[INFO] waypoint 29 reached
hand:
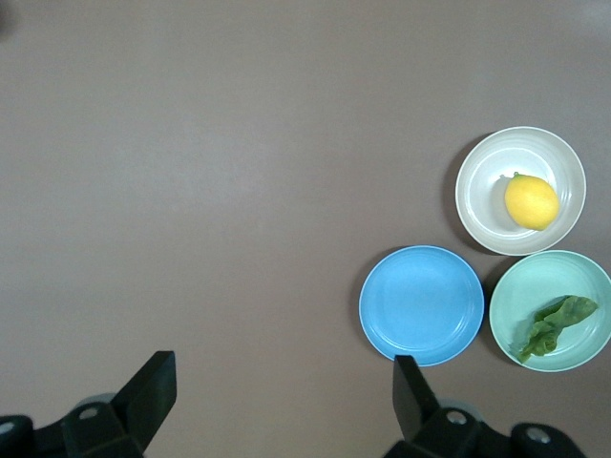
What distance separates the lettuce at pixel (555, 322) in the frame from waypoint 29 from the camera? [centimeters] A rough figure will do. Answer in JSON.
{"value_cm": 58}
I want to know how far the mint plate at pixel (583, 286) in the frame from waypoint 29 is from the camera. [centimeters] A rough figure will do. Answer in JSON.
{"value_cm": 59}
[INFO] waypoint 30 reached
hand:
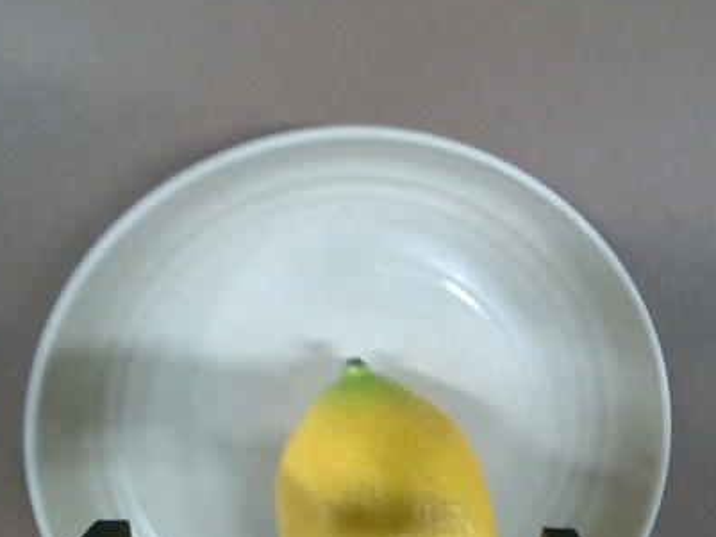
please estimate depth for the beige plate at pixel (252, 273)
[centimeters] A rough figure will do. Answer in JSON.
{"value_cm": 22}
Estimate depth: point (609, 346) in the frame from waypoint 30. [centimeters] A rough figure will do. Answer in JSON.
{"value_cm": 21}
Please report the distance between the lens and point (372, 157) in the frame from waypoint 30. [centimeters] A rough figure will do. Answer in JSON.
{"value_cm": 20}
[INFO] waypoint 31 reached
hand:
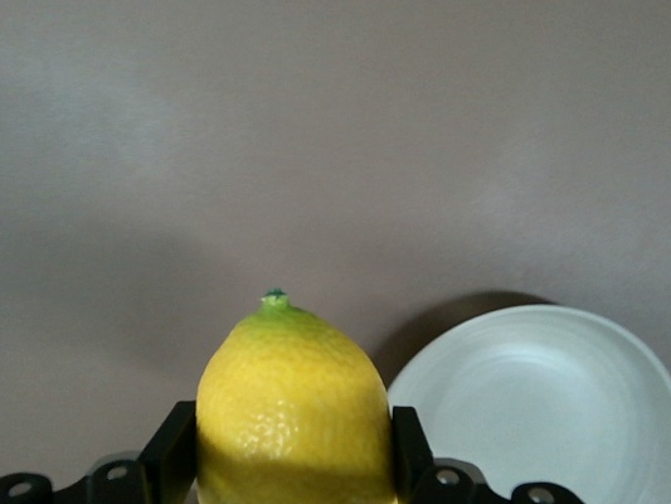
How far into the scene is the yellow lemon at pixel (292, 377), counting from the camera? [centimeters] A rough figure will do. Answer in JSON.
{"value_cm": 14}
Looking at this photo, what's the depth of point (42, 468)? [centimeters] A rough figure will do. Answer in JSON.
{"value_cm": 30}
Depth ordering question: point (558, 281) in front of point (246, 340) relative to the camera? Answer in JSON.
{"value": false}
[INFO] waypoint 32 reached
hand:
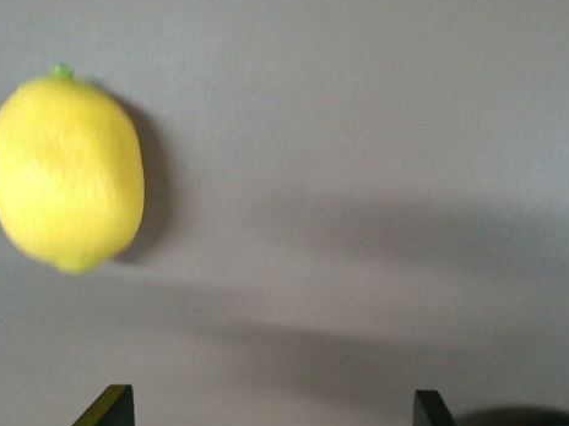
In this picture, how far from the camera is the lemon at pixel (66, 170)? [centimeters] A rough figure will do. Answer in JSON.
{"value_cm": 20}
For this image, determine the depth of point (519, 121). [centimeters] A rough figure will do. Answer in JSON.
{"value_cm": 24}
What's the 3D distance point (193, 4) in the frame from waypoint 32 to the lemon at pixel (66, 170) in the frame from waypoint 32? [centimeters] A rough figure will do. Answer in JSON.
{"value_cm": 11}
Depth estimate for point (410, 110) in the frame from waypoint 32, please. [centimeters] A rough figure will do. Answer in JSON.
{"value_cm": 24}
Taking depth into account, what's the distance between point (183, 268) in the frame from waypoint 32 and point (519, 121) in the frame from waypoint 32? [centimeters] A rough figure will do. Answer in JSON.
{"value_cm": 19}
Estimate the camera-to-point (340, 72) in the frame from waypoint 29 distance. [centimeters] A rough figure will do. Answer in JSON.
{"value_cm": 58}
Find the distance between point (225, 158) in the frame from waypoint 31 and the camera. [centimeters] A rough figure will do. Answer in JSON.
{"value_cm": 29}
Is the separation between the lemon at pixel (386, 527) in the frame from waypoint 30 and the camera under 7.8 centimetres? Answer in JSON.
{"value": false}
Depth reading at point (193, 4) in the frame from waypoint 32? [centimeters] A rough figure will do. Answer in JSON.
{"value_cm": 24}
